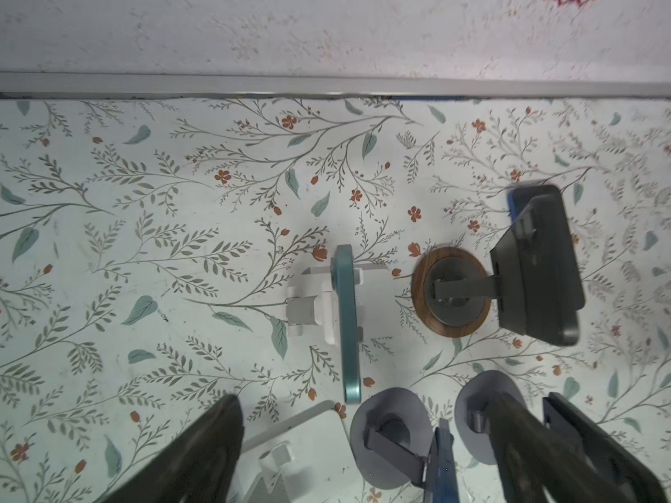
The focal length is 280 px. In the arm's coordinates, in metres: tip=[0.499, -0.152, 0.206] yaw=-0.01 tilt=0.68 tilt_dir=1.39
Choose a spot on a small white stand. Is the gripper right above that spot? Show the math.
Small white stand: pixel (313, 300)
Spot straight below the gripper: (357, 388)
Offset right in the image: about -0.025 m
Offset up in the image: about 0.040 m
Image right, in the arm's axes = (cos(yaw), sin(yaw)) = (cos(-0.01), sin(-0.01)) = (1.000, -0.010)
Image up, in the arm's axes = (-sin(yaw), cos(yaw)) = (0.010, 1.000)
Move = offset right * image right + offset up * image up = -0.025 * (1.000, -0.010) + 0.040 * (0.010, 1.000) = (-0.025, 0.040) m
Goal = tip + move = (0.499, -0.152) + (-0.025, 0.040) = (0.474, -0.112) m
Distance to move = sqrt((-0.025)^2 + 0.040^2) = 0.047 m
Lined up (within 0.02 m)? 0.047 >= 0.02, so no
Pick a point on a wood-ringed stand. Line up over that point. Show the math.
Wood-ringed stand: pixel (452, 292)
Spot straight below the gripper: (357, 388)
Offset right in the image: about 0.108 m
Offset up in the image: about 0.048 m
Image right, in the arm's axes = (cos(yaw), sin(yaw)) = (cos(-0.01), sin(-0.01)) = (1.000, -0.010)
Image up, in the arm's axes = (-sin(yaw), cos(yaw)) = (0.010, 1.000)
Move = offset right * image right + offset up * image up = 0.108 * (1.000, -0.010) + 0.048 * (0.010, 1.000) = (0.108, 0.047) m
Goal = tip + move = (0.499, -0.152) + (0.108, 0.047) = (0.607, -0.105) m
Distance to move = sqrt(0.108^2 + 0.047^2) = 0.118 m
Lined up already (within 0.02 m)? 0.118 >= 0.02, so no
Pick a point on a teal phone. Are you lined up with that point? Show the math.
Teal phone: pixel (347, 327)
Spot straight below the gripper: (357, 388)
Offset right in the image: about -0.005 m
Offset up in the image: about 0.025 m
Image right, in the arm's axes = (cos(yaw), sin(yaw)) = (cos(-0.01), sin(-0.01)) = (1.000, -0.010)
Image up, in the arm's axes = (-sin(yaw), cos(yaw)) = (0.010, 1.000)
Move = offset right * image right + offset up * image up = -0.005 * (1.000, -0.010) + 0.025 * (0.010, 1.000) = (-0.005, 0.025) m
Goal = tip + move = (0.499, -0.152) + (-0.005, 0.025) = (0.494, -0.127) m
Distance to move = sqrt((-0.005)^2 + 0.025^2) = 0.025 m
Lined up (within 0.02 m)? 0.025 >= 0.02, so no
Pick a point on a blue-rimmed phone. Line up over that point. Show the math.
Blue-rimmed phone: pixel (438, 465)
Spot straight below the gripper: (357, 388)
Offset right in the image: about 0.058 m
Offset up in the image: about -0.058 m
Image right, in the arm's axes = (cos(yaw), sin(yaw)) = (cos(-0.01), sin(-0.01)) = (1.000, -0.010)
Image up, in the arm's axes = (-sin(yaw), cos(yaw)) = (0.010, 1.000)
Move = offset right * image right + offset up * image up = 0.058 * (1.000, -0.010) + (-0.058) * (0.010, 1.000) = (0.057, -0.059) m
Goal = tip + move = (0.499, -0.152) + (0.057, -0.059) = (0.556, -0.211) m
Distance to move = sqrt(0.057^2 + (-0.059)^2) = 0.082 m
Lined up already (within 0.02 m)? 0.082 >= 0.02, so no
